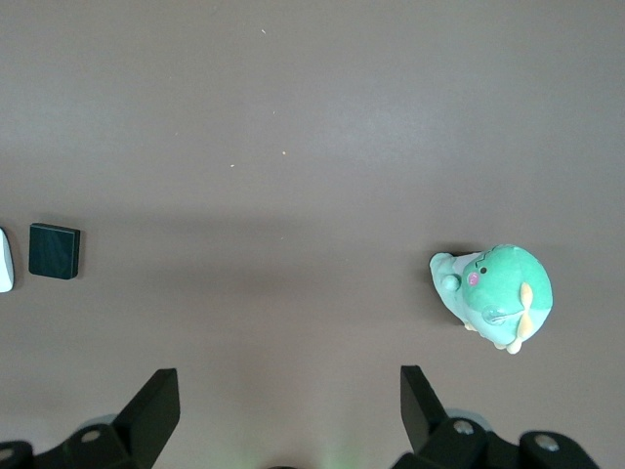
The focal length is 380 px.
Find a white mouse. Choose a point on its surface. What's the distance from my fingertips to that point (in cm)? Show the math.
Where the fingertips would meet: at (289, 373), depth ~ 16.4 cm
White mouse: at (5, 251), depth ~ 60.8 cm
Ahead = object depth - fingertip depth = 60.8 - 16.4 = 44.4 cm
Right of the fingertips ~ -49.2 cm
Down from the fingertips ~ -3.4 cm
Total distance = sqrt(ahead**2 + right**2 + down**2) = sqrt(44.4**2 + (-49.2)**2 + (-3.4)**2) = 66.4 cm
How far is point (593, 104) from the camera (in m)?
0.562
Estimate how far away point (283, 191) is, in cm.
59.7
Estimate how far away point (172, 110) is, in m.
0.578
